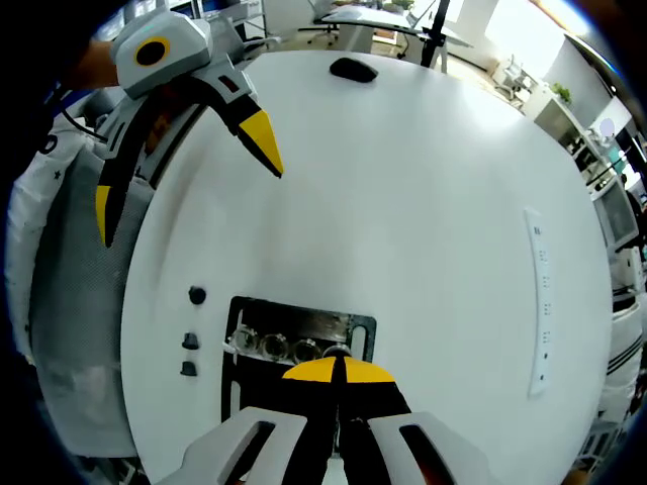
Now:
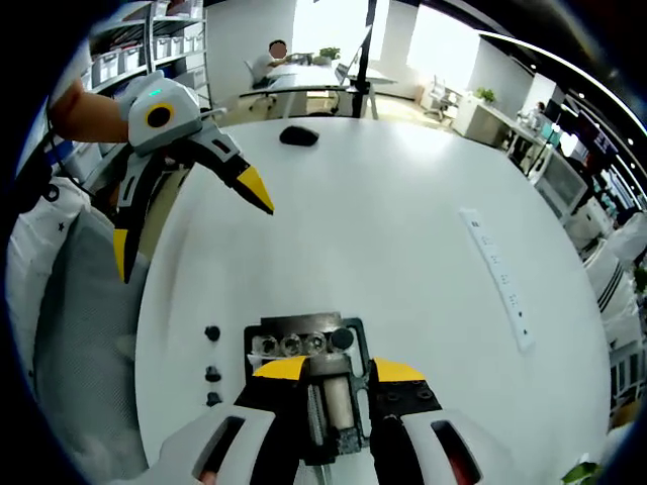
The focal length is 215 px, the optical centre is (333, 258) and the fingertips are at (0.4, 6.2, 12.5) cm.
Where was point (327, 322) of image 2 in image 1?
[327, 326]
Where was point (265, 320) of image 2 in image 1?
[250, 305]
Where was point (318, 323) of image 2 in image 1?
[315, 325]
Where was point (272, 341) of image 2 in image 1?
[252, 335]
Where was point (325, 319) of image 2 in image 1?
[325, 322]
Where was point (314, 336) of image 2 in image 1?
[306, 341]
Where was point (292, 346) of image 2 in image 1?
[274, 348]
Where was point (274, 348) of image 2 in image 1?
[254, 344]
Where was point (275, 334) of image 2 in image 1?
[258, 328]
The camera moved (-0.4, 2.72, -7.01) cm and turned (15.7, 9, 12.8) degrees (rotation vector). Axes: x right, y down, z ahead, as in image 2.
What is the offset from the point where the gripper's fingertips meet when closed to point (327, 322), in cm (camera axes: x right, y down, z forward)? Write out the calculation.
Same point in image 1: (327, 326)
Lens distortion: small
Corrected for the turn = (327, 326) rotated by (-15.7, -9, -12.8) degrees = (315, 404)
Disparity in y = 404 - 322 = 82 px
Pixels from centre = 404 - 258 = 146 px
Depth = (focal length * move down - pixels from centre * move ahead) / disparity = (215 * 2.72 - 146 * (-7.01)) / 82 = (584.8 - (-1023.46)) / 82 = 1608.26 / 82 = 19.6 cm
Right of the camera ≈ -0.6 cm
Down from the camera ≈ 6.1 cm
From the fingertips = (right, down, depth) - fingertips = (-0.6, 6.1, 19.6) - (0.4, 6.2, 12.5) = (-1.0, -0.1, 7.1) cm
Between the fingers? no
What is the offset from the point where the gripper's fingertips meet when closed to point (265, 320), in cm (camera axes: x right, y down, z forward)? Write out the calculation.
Same point in image 1: (250, 305)
Lens distortion: small
Corrected for the turn = (250, 305) rotated by (-15.7, -9, -12.8) degrees = (218, 405)
Disparity in y = 405 - 320 = 85 px
Pixels from centre = 405 - 258 = 147 px
Depth = (focal length * move down - pixels from centre * move ahead) / disparity = (215 * 2.72 - 147 * (-7.01)) / 85 = (584.8 - (-1030.47)) / 85 = 1615.27 / 85 = 19.0 cm
Right of the camera ≈ -6.5 cm
Down from the camera ≈ 6.0 cm
From the fingertips = (right, down, depth) - fingertips = (-6.5, 6.0, 19.0) - (0.4, 6.2, 12.5) = (-6.9, -0.2, 6.5) cm
Between the fingers? no
